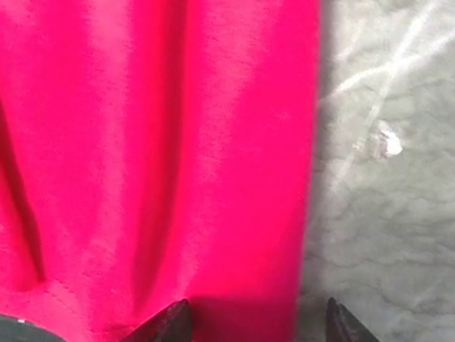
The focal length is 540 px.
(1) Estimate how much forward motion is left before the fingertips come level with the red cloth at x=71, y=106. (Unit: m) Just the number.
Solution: 0.031
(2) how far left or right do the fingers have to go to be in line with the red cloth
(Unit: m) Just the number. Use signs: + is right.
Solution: -0.046
